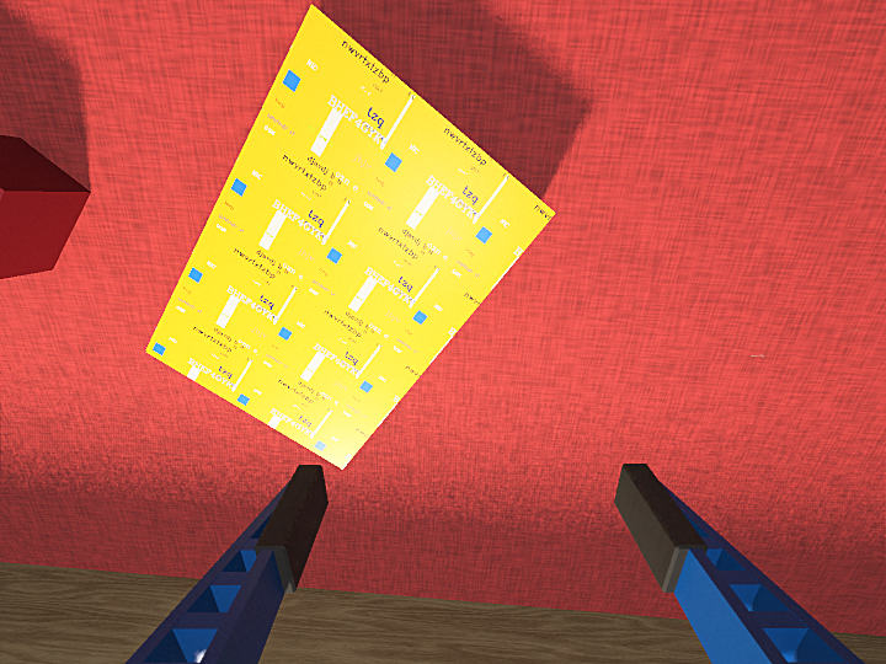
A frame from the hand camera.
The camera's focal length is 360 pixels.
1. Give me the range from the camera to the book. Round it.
0.18 metres.
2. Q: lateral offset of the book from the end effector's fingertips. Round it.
Left 0.06 metres.
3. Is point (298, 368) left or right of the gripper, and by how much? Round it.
Left 0.09 metres.
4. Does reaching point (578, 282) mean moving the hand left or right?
Right.
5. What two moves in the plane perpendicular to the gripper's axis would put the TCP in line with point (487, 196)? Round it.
Right 0.01 metres, then up 0.07 metres.
